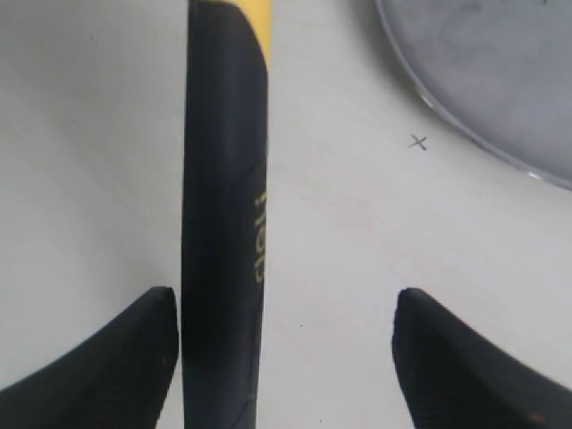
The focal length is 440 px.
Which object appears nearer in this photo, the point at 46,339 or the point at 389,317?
the point at 389,317

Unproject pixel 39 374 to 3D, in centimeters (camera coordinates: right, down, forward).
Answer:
(-4.2, 3.0, 7.5)

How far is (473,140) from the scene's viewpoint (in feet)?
0.649

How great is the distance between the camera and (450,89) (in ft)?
0.674

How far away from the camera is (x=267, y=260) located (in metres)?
0.223

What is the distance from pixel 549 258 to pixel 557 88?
7.6 cm

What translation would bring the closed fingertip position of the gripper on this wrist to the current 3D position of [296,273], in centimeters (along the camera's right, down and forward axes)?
(0.6, 0.6, 9.8)

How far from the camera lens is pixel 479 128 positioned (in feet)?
0.653

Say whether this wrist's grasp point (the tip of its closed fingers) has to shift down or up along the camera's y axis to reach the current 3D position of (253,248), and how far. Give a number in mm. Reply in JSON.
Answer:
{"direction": "up", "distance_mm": 19}

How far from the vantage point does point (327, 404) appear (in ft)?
0.674

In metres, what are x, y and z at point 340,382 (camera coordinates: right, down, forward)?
(0.025, 0.086, 0.205)

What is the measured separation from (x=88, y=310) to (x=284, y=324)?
0.373ft

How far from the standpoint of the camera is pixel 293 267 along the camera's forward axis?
0.717ft

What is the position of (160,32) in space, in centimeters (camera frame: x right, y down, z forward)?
(-7.4, -9.7, 26.3)

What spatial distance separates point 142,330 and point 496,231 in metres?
0.162

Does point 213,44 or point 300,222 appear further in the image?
point 300,222

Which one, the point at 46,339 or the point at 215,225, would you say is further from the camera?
the point at 46,339

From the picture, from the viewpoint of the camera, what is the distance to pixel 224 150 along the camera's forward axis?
0.097 metres

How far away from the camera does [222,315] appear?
4.13 inches

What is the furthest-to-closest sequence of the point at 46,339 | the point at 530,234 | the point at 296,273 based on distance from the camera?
the point at 46,339 > the point at 296,273 > the point at 530,234

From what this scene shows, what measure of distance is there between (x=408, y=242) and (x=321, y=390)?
80 mm

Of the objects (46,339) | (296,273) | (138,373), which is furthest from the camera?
(46,339)

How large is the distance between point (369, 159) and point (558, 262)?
0.301 feet

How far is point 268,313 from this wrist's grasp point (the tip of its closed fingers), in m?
0.102

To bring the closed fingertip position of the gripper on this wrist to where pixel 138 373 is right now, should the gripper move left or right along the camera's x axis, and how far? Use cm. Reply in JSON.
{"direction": "left", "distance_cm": 2.9}

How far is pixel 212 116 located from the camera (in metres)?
0.096

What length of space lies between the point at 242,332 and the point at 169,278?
0.138 m
